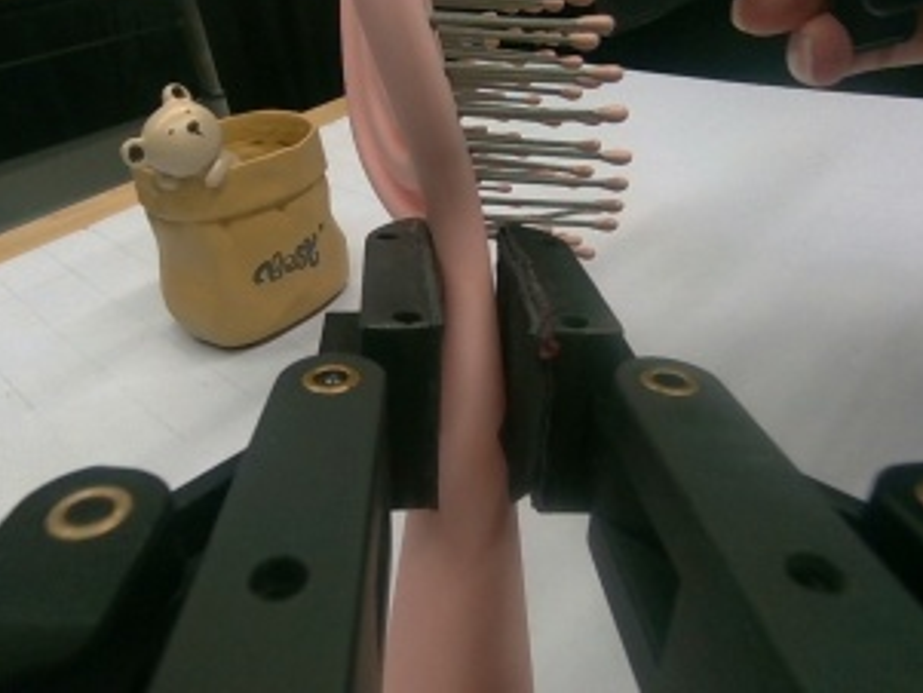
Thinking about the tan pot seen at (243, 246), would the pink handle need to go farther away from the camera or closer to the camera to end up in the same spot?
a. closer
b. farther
b
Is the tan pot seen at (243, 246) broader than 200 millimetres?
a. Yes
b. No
b
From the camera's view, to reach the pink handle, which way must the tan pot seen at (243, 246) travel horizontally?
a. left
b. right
b
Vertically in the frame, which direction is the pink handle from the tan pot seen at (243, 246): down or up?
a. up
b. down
b
